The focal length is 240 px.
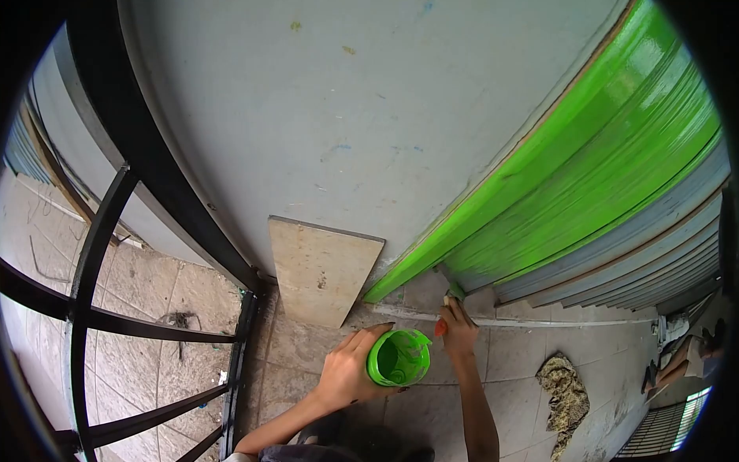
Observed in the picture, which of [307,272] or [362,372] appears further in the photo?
[307,272]

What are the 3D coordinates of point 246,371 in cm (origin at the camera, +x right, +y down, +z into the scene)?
(-27.5, 31.1, 42.2)

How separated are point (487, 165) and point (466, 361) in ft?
1.32

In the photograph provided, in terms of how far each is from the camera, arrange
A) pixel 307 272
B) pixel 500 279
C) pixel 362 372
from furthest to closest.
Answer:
pixel 500 279
pixel 307 272
pixel 362 372

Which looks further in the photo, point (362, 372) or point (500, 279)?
point (500, 279)

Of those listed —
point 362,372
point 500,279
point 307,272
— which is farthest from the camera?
point 500,279

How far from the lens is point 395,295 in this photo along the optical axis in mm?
569

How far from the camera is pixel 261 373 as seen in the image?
1.431 feet

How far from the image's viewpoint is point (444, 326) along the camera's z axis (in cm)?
41.5

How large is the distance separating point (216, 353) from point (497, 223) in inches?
25.26

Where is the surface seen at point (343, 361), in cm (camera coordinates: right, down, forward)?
(-3.3, 16.5, 27.5)

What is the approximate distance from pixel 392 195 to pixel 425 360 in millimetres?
239

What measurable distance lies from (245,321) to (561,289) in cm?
76.2

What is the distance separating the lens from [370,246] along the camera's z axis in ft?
0.87

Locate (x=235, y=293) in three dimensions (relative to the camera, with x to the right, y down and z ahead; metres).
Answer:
(-0.318, 0.146, 0.500)

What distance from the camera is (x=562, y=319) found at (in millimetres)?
636

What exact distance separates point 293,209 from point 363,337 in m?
0.19

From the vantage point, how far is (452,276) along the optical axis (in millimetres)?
548

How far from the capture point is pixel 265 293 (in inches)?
20.37

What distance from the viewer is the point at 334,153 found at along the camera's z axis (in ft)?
0.50

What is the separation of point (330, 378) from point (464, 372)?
0.28 metres

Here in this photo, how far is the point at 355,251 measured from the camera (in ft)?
0.90
